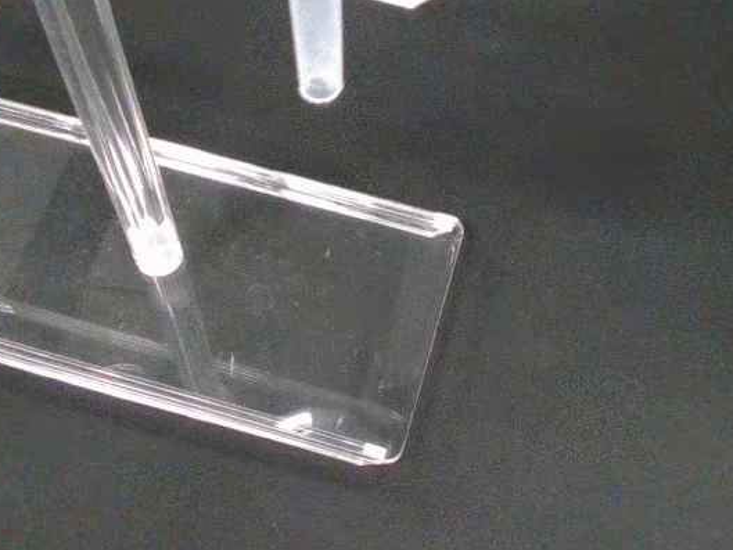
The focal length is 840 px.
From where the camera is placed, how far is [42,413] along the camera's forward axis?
0.27 meters

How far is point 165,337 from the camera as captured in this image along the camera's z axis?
283 mm

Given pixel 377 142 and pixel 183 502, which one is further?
pixel 377 142

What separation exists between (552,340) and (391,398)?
0.06 meters

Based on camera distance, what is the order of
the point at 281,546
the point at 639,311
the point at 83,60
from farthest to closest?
the point at 639,311
the point at 281,546
the point at 83,60

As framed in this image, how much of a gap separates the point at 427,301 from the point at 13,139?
168mm

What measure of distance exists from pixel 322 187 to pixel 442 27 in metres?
0.10

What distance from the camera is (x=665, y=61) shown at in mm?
358

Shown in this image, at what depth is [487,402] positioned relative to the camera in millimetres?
276

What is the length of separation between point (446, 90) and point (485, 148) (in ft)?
0.11

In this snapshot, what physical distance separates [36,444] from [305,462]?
0.08 meters

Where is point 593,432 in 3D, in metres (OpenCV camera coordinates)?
(0.073, 0.051, 0.272)

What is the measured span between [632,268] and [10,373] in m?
0.21

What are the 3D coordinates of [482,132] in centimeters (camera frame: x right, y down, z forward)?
(4.6, -5.7, 33.5)

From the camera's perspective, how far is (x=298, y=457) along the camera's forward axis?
265 mm

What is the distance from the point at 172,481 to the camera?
26.0 centimetres

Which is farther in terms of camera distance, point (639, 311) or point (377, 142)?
point (377, 142)

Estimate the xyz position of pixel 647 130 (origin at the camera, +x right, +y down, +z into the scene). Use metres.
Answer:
(0.113, -0.058, 0.338)

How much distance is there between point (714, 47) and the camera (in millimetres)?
363

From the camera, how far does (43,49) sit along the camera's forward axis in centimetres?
34.9

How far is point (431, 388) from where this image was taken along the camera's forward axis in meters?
0.28

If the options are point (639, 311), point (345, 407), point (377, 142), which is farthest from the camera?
point (377, 142)

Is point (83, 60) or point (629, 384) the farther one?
point (629, 384)
